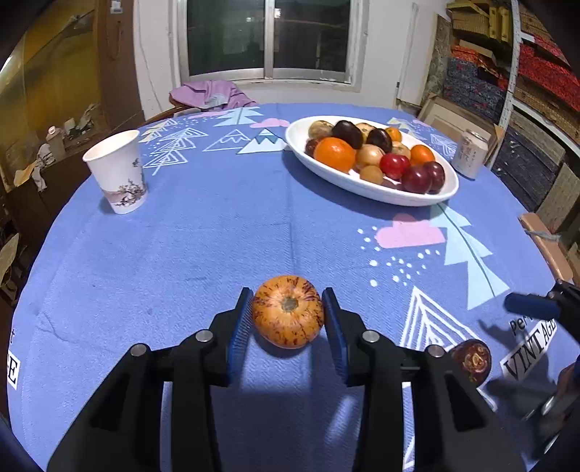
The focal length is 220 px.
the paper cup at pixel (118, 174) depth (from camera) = 18.1 centimeters
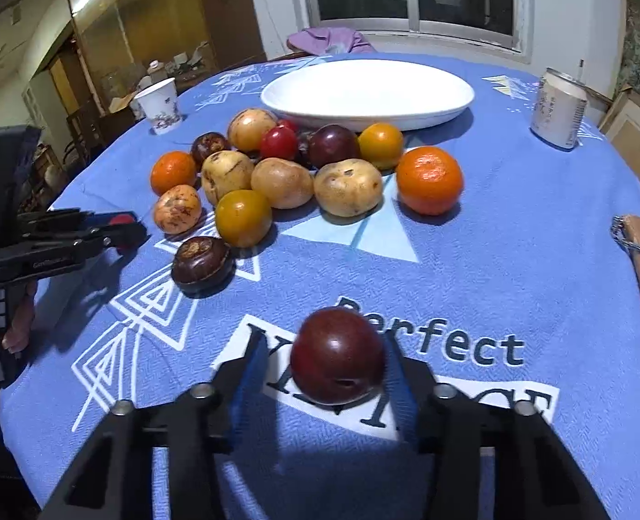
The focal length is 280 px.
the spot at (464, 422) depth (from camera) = 5.9 centimeters
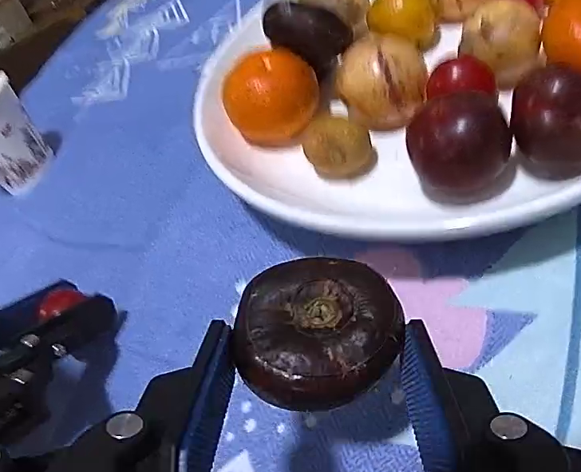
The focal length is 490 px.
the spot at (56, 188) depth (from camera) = 34.6 centimeters
